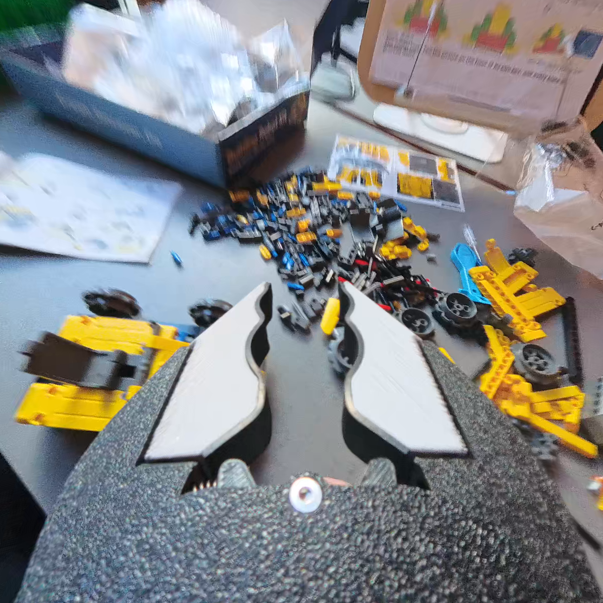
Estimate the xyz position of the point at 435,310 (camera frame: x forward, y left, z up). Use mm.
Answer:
(272, -131, -10)

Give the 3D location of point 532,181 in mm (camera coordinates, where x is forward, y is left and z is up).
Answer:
(301, -247, 126)

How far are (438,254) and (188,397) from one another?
324 millimetres

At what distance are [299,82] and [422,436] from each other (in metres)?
0.415

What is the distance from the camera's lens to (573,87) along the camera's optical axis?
368 mm

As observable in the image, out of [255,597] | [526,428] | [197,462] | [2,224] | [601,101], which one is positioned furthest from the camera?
[601,101]

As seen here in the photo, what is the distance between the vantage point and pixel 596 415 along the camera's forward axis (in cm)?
20.4

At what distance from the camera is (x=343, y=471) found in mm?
190

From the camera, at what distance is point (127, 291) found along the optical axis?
0.861 ft

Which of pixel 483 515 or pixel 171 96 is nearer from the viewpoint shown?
pixel 483 515

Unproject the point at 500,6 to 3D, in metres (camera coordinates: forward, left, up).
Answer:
(0.353, -0.241, 0.353)

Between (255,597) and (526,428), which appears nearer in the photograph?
(255,597)

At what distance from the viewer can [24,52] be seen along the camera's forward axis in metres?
0.380

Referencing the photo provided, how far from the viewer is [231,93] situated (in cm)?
38.7

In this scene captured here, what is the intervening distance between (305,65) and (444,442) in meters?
0.512

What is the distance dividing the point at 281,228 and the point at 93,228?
192 mm

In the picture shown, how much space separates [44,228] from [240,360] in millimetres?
316

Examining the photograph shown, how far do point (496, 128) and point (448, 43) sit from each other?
0.408 feet

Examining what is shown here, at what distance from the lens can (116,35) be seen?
36.7cm

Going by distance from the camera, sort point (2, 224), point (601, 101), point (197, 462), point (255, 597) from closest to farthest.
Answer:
1. point (255, 597)
2. point (197, 462)
3. point (2, 224)
4. point (601, 101)

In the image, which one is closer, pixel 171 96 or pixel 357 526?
pixel 357 526

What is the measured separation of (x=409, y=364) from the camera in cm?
8.5

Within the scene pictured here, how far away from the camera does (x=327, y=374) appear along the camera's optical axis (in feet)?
0.757
